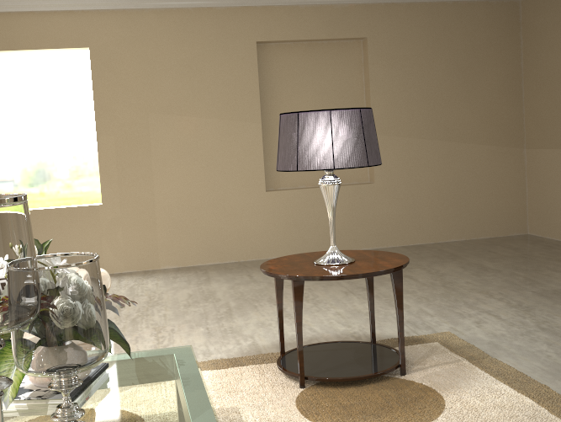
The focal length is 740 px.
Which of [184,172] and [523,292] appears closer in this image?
[523,292]

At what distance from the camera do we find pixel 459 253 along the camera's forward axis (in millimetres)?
6387

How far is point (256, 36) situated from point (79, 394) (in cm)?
482

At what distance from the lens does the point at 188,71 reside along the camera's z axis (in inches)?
255

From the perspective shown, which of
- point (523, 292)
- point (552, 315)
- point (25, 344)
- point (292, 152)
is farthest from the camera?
point (523, 292)

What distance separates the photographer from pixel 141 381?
21.0ft

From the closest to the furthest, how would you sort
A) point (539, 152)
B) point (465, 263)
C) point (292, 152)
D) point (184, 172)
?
point (292, 152), point (465, 263), point (184, 172), point (539, 152)

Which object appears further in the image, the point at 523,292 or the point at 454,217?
the point at 454,217

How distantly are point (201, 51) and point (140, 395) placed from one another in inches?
120

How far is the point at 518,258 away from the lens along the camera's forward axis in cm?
602

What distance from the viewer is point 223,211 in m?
6.64

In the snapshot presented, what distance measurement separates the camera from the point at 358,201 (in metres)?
6.90

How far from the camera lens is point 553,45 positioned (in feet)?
21.6

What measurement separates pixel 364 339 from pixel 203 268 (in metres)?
2.78

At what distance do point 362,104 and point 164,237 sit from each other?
2.22m

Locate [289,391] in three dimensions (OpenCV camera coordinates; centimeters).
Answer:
(4, 76, 316)

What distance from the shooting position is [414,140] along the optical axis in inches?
274

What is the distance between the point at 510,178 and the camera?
7196mm

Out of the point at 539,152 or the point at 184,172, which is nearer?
the point at 184,172

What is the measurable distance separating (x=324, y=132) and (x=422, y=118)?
159 inches

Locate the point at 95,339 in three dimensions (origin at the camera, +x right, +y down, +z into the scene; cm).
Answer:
(-45, 31, 182)

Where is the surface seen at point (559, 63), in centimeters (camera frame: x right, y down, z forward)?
(245, -129, 653)

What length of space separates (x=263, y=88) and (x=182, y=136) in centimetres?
89
